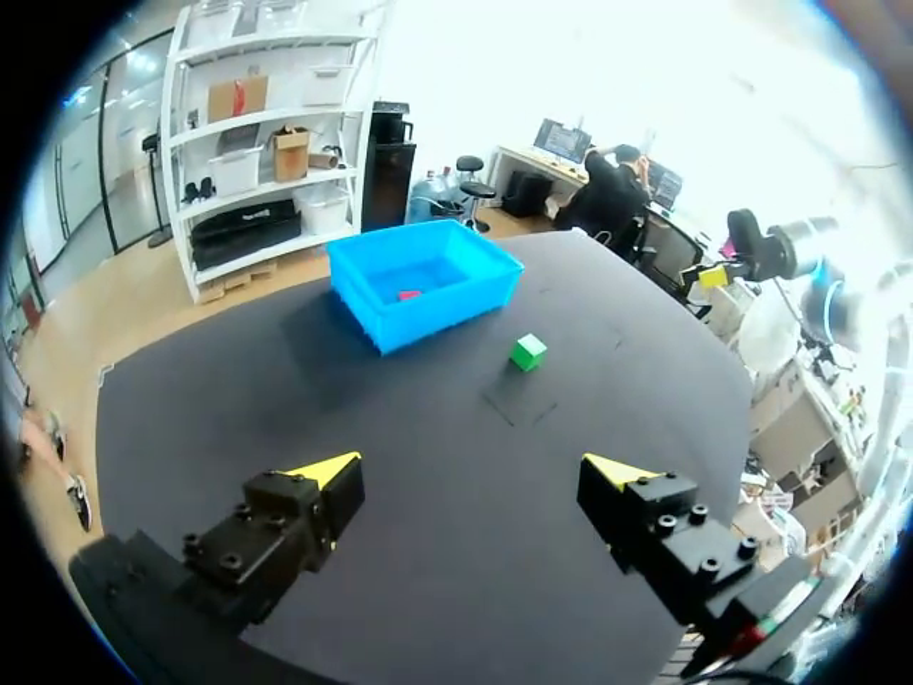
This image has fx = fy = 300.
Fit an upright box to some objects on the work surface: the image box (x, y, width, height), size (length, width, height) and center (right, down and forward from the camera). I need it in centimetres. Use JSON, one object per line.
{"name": "green cube", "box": [511, 334, 37, 38], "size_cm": [3.5, 2.7, 2.9], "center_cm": [8.7, 1.7, 36.3]}

